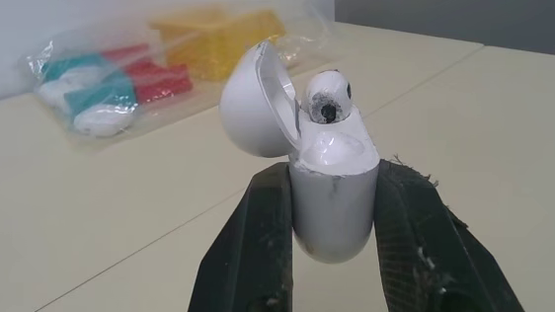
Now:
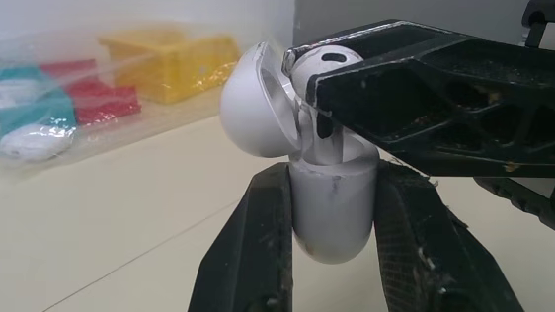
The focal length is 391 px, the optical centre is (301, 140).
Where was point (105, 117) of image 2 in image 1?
[162, 92]
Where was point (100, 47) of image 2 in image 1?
[151, 31]
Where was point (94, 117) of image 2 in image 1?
[152, 93]
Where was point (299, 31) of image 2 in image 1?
[341, 2]
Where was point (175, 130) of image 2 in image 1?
hidden
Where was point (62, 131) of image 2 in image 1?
[126, 108]
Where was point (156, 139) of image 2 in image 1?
[209, 111]
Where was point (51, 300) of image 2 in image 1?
[130, 249]
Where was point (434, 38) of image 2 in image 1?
moved
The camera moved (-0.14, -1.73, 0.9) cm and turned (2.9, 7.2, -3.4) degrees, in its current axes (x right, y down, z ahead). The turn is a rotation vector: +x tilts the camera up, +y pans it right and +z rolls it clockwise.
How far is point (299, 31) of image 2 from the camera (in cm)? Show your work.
In image 1: (341, 2)
Lens distortion: small
With the camera's turn undone = (341, 2) rotated by (-2.9, -7.2, 3.4) degrees = (299, 26)
Disparity in y = 26 - 31 = -5 px, too small to triangulate
Depth: about 88.4 cm
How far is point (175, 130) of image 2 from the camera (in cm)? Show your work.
In image 1: hidden, so can't triangulate
Depth: about 43.0 cm
